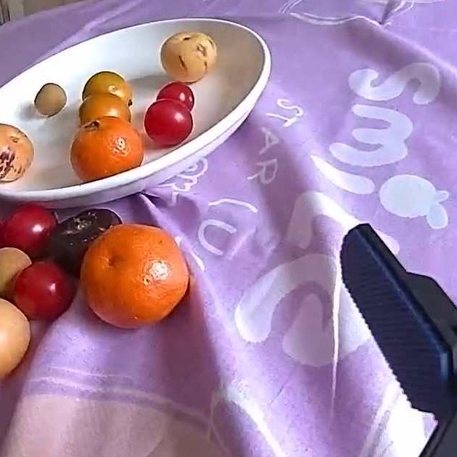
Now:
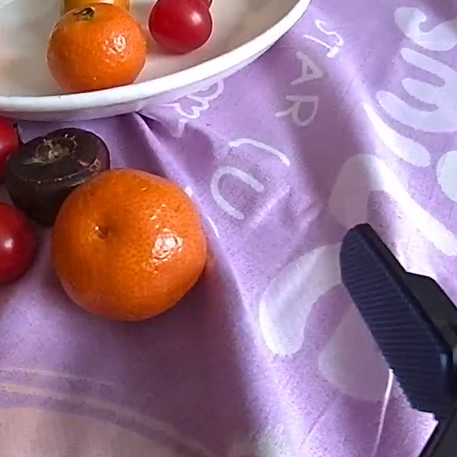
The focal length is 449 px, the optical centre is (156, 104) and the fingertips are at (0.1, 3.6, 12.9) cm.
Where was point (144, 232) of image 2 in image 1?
[139, 258]
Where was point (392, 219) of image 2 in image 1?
[331, 234]
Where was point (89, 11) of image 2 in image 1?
[95, 123]
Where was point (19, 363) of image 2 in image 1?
[63, 364]
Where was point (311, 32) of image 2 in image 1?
[272, 110]
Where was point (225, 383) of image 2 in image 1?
[209, 363]
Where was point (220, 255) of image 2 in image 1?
[204, 279]
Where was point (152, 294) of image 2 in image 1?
[149, 300]
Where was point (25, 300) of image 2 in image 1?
[66, 325]
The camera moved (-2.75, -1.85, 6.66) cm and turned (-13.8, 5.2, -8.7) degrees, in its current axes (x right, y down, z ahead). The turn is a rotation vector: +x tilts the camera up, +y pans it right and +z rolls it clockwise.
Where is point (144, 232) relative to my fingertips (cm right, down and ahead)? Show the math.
Match in image 1: (139, 258)
Lens distortion: small
Corrected for the turn = (139, 258) rotated by (13.8, -5.2, 8.7) degrees = (86, 138)
Shift in y = 138 - 232 = -94 px
Pixels from centre = 138 - 104 = 34 px
Depth = (focal length * move down - pixels from centre * move ahead) / shift = (449 * (-1.85) - 34 * 6.66) / (-94) = (-830.65 - 226.44) / (-94) = -1057.09 / (-94) = 11.2 cm
Right of the camera = (x - centre x) * depth / focal length = (144 - 156) * 11.2 / 449 = -0.3 cm
Down from the camera = (y - centre y) * depth / focal length = (232 - 104) * 11.2 / 449 = 3.2 cm
Offset = (right, down, depth) - fingertips = (-0.3, 3.2, 11.2) - (0.1, 3.6, 12.9) = (-0.4, -0.4, -1.7) cm
Is that point where the fingertips would close? yes
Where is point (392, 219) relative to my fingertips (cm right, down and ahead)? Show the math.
Match in image 1: (331, 234)
Lens distortion: too large to triangulate
Estimated depth ~ 14.0 cm
Right of the camera ~ 8.4 cm
Down from the camera ~ 4.1 cm
Offset = (right, down, depth) - fingertips = (8.4, 4.1, 14.0) - (0.1, 3.6, 12.9) = (8.3, 0.5, 1.1) cm
Is that point where the fingertips would close? no
